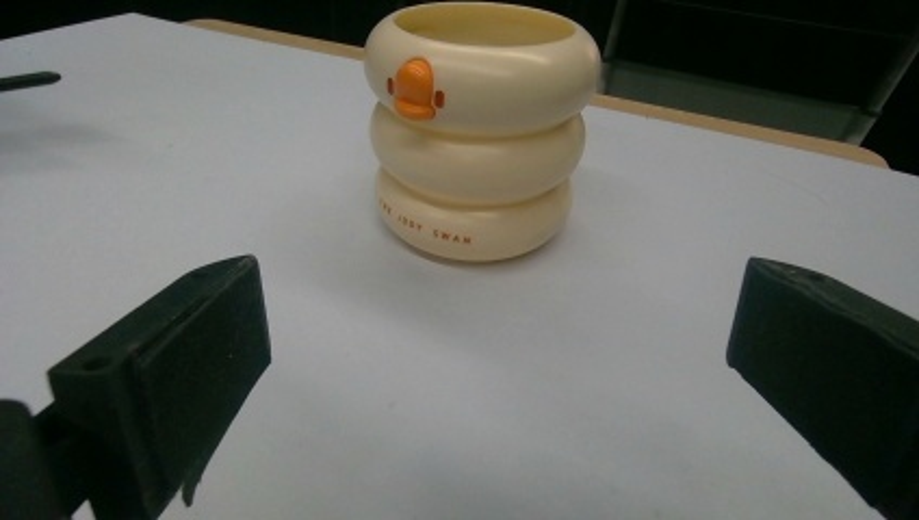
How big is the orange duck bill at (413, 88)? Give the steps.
Actual span ≈ 2.1 cm
Edges: (402, 65), (427, 118)
Apparent span = √((427 − 402)² + (118 − 65)²) = 59 px
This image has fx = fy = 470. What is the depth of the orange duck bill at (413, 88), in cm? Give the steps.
Depth = focal length × actual span / apparent span = 470 × 2.1 / 59 = 16.7 cm
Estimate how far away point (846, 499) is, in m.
0.148
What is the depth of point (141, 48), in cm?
45.9
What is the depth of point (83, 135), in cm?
31.6
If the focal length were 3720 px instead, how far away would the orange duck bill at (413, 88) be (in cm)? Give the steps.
Depth = focal length × actual span / apparent span = 3720 × 2.1 / 59 = 132.4 cm
